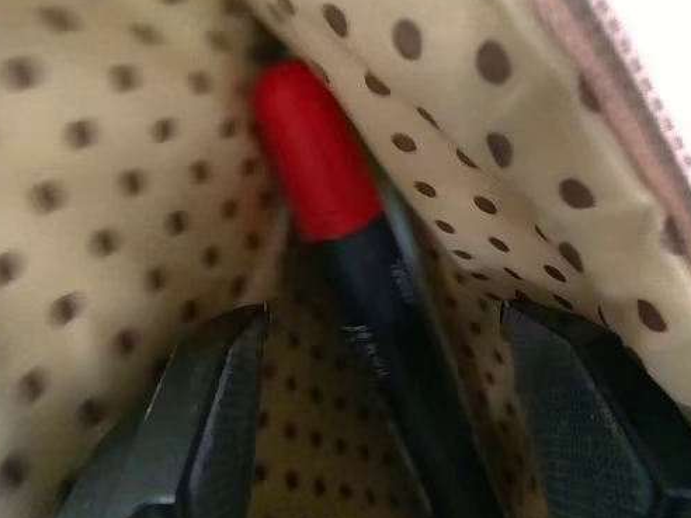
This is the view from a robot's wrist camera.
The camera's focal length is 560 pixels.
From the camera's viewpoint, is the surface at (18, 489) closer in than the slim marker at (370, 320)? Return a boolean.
True
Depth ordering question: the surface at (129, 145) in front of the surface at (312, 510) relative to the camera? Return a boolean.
True
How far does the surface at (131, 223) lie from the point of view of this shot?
The depth is 8.1 cm.
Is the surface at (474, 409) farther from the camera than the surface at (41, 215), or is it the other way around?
The surface at (474, 409).
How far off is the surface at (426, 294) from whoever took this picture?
It's about 12.2 cm away.
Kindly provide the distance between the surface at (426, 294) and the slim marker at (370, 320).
I get 1.5 cm.
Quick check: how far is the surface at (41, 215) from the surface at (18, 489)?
roughly 3.3 cm
